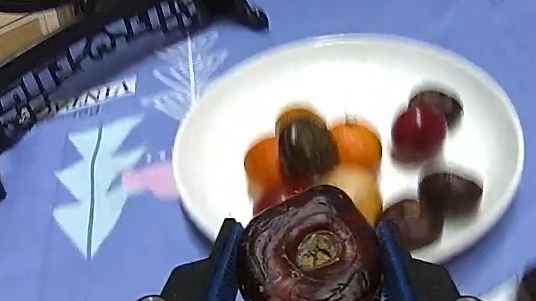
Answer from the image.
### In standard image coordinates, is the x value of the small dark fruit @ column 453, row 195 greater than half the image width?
Yes

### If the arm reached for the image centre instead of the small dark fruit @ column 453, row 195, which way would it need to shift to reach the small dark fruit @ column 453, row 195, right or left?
Right

